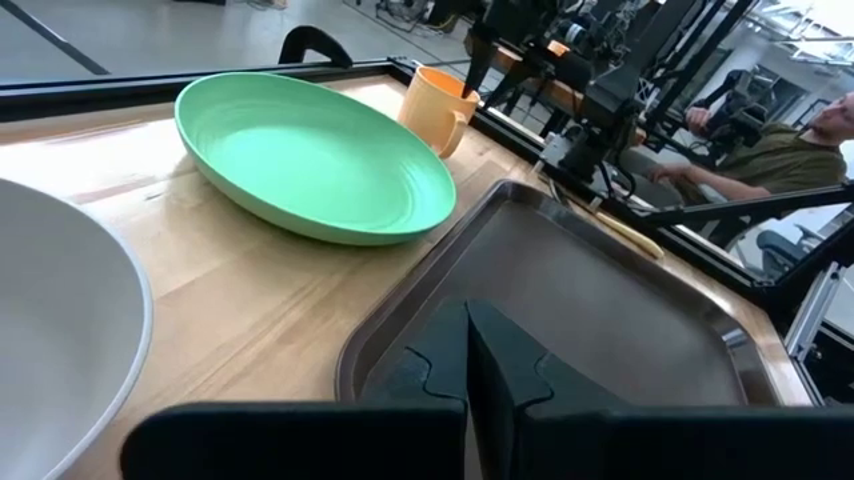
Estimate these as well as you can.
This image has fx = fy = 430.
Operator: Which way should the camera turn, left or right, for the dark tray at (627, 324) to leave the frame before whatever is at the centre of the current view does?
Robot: Left.
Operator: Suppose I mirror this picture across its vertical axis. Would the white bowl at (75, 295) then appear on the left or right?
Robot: Right.
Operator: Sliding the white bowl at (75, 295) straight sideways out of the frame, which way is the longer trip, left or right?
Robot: Right.
